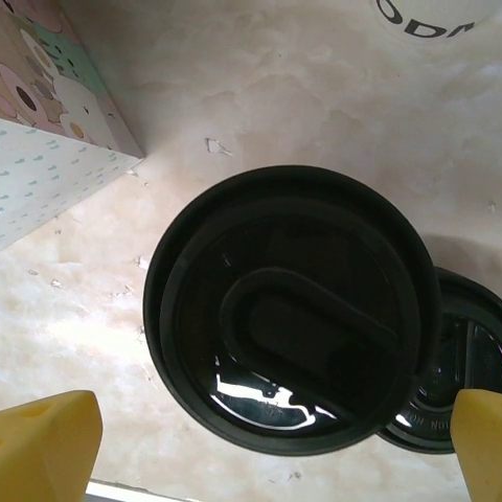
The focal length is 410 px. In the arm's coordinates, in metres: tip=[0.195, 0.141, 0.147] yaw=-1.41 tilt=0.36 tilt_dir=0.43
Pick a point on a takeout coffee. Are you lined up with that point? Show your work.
Takeout coffee: pixel (289, 323)
Going straight down, the gripper lands at: (284, 371)
Error right in the image ≈ 0.001 m
Error up in the image ≈ 0.013 m
Image right, in the arm's axes = (cos(yaw), sin(yaw)) = (cos(-1.41), sin(-1.41)) = (0.160, -0.987)
Image up, in the arm's axes = (-sin(yaw), cos(yaw)) = (0.987, 0.160)
Move = error right * image right + error up * image up = 0.001 * (0.160, -0.987) + 0.013 * (0.987, 0.160) = (0.013, 0.001) m
Goal = tip + move = (0.195, 0.141) + (0.013, 0.001) = (0.208, 0.142) m
Distance to move = sqrt(0.013^2 + 0.001^2) = 0.013 m
Lined up (within 0.02 m)? 0.013 < 0.02, so yes
